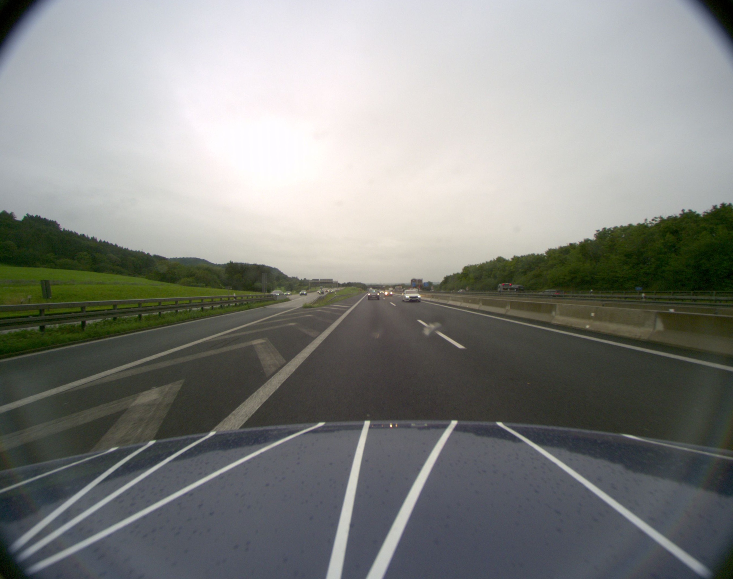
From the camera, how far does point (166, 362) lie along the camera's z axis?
20.8 ft

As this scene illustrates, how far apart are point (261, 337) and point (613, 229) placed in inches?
2731

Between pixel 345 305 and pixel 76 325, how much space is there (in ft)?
62.0

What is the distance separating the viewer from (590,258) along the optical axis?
2145 inches

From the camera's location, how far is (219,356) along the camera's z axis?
6879 millimetres

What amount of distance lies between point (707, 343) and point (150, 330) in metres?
18.2

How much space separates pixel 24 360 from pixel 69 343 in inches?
69.8

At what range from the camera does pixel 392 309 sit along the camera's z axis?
20878mm

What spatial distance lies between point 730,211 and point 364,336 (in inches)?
2287

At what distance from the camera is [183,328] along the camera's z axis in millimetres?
12189

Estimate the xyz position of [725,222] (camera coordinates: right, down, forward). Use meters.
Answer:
(50.22, -9.77, 36.16)

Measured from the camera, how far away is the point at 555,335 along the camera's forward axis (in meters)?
8.59

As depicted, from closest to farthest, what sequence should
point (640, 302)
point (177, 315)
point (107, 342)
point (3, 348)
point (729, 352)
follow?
point (729, 352), point (3, 348), point (107, 342), point (177, 315), point (640, 302)

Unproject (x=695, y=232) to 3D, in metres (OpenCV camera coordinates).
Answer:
(48.33, -8.78, 38.01)

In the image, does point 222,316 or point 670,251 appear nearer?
point 222,316

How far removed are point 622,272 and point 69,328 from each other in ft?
213

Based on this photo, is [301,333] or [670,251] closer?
[301,333]

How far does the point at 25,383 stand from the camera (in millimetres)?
5132

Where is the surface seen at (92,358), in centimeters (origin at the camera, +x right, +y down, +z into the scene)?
(-741, 179, 692)

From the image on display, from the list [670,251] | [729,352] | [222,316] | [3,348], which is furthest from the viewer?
[670,251]

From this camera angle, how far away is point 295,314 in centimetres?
1780

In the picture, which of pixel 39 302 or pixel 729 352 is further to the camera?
pixel 39 302

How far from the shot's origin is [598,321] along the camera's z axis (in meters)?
8.22
